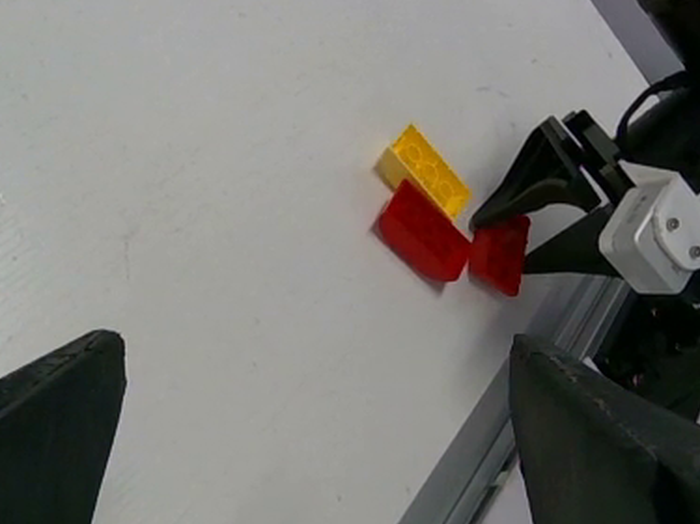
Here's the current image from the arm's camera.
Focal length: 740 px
Question: Between the spot at pixel (594, 25) and the spot at pixel (312, 439), which is nearer the lens?
Answer: spot at pixel (312, 439)

Question: Tell me if the spot at pixel (445, 504) is nearer to the camera than 200 mm. Reply YES or NO.
Answer: NO.

Question: Find the distance between the spot at pixel (4, 234) and the camera. (Unit: millimeters) Leave out the unit.
Answer: 325

Question: depth of the spot at pixel (236, 427)
(Unit: millimeters) Leave out the unit.
Answer: 361

Question: I'd like the distance from the camera to the spot at pixel (495, 181). (Unit: millimeters) Leave out the unit.
Answer: 541

Question: What depth would a depth sensor at the camera report for the spot at pixel (641, 155)? (Unit: millimeters) Leave out the unit.
Answer: 415

Question: Please determine how far apart the spot at pixel (594, 25) and the spot at pixel (641, 155) are. (Unit: millimeters) Leave out the unit.
Answer: 341

